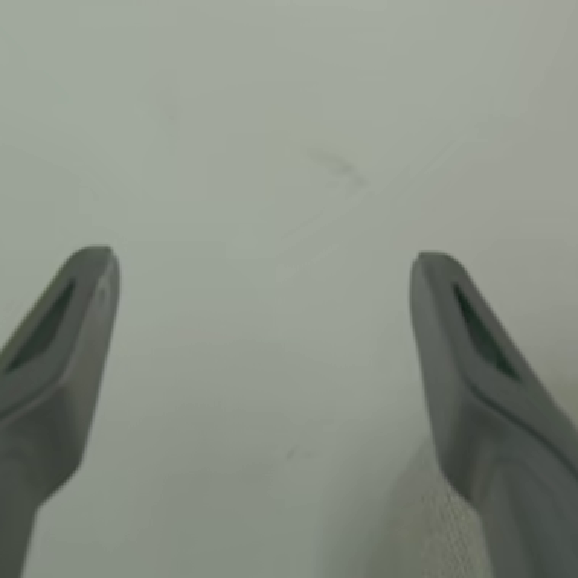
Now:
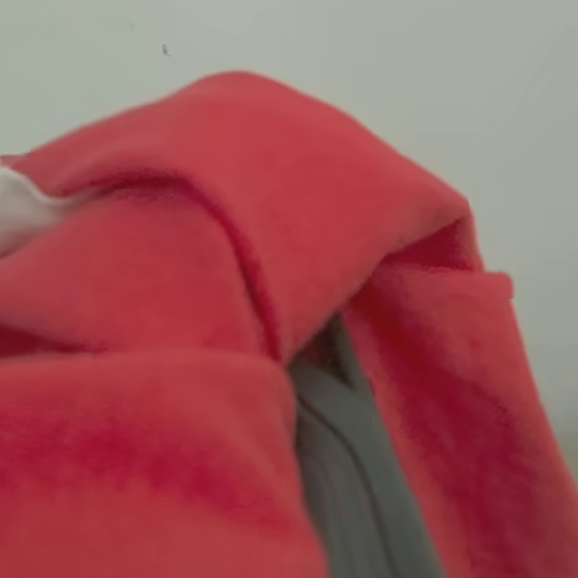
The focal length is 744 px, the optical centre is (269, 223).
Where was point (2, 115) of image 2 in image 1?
out of view
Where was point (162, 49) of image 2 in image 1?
out of view
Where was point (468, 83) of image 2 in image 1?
out of view
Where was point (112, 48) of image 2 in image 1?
out of view
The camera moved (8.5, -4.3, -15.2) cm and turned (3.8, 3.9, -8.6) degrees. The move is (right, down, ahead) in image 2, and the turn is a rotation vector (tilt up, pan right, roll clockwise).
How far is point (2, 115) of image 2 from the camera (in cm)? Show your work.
Match in image 1: out of view, so can't triangulate
Depth ≈ 58.1 cm
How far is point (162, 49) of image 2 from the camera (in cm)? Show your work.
Match in image 1: out of view, so can't triangulate
Depth ≈ 57.4 cm
